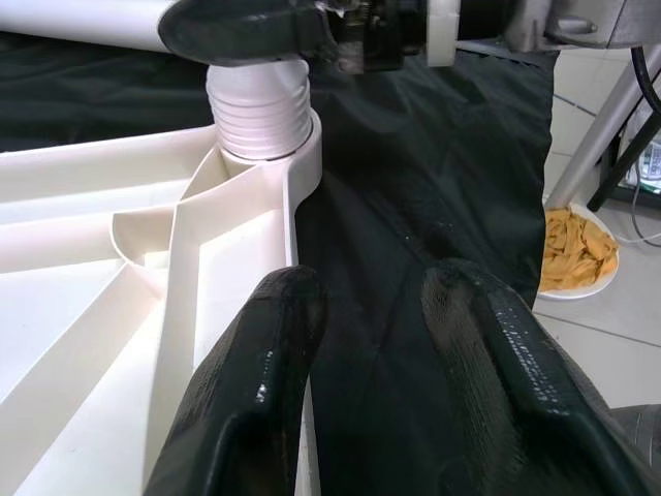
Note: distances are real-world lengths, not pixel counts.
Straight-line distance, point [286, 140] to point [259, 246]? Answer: 5.4cm
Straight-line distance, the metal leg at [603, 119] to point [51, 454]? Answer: 92.1cm
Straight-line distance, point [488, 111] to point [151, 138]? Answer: 22.5cm
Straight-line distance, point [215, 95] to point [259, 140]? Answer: 2.8cm
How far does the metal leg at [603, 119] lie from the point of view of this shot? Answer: 77.5cm
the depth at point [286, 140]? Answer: 20.6cm
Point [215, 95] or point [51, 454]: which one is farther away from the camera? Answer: Point [215, 95]
